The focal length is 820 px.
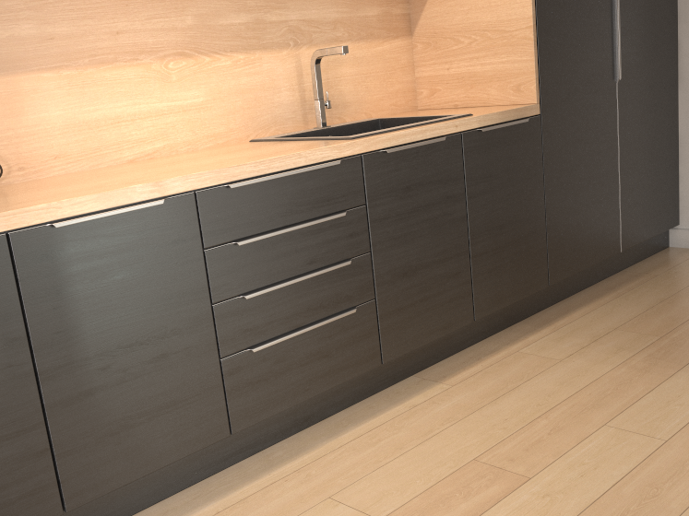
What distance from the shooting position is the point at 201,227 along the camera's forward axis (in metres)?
2.12

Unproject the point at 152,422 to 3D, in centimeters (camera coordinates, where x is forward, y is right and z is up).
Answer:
(207, -49, -42)

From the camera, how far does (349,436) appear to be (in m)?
2.44

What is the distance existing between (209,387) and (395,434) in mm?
591

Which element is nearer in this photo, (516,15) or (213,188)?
(213,188)

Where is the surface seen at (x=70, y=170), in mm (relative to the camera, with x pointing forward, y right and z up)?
(2477, -838, 269)

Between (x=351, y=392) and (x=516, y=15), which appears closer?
(x=351, y=392)

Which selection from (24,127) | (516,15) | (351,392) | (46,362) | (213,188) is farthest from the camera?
(516,15)

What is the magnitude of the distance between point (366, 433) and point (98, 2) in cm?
155

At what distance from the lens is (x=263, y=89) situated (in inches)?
117

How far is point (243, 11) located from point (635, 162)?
1947mm

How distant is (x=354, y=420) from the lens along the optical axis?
2.55 metres

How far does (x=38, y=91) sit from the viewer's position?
7.82 feet

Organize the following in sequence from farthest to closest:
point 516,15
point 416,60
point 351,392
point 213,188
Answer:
1. point 416,60
2. point 516,15
3. point 351,392
4. point 213,188

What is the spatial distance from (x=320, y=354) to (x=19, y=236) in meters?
1.00

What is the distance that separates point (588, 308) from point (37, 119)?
223 cm

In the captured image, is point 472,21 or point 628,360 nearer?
point 628,360

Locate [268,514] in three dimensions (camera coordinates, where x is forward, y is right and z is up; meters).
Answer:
(2.05, -0.19, -0.65)

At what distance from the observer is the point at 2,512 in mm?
1813

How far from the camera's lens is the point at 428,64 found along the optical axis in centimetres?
348

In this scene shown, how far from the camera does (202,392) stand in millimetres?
2174

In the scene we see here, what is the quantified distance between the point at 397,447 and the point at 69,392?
94 centimetres

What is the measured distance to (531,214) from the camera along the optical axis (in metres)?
3.21
